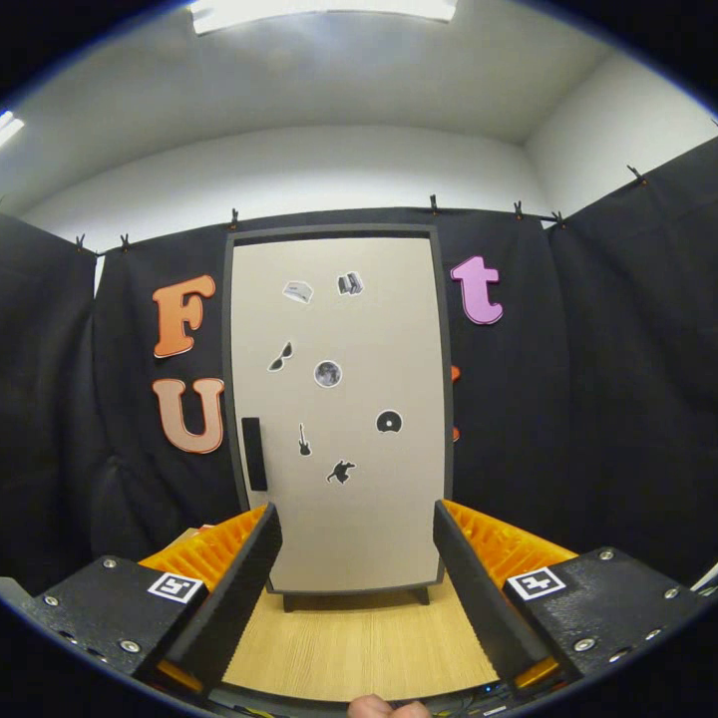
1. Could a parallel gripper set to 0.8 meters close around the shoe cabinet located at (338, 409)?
yes
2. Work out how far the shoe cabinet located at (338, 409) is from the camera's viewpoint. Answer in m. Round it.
0.50
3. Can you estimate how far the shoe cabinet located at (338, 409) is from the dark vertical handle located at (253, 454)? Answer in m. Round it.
0.16
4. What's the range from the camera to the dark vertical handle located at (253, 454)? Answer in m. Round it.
0.47
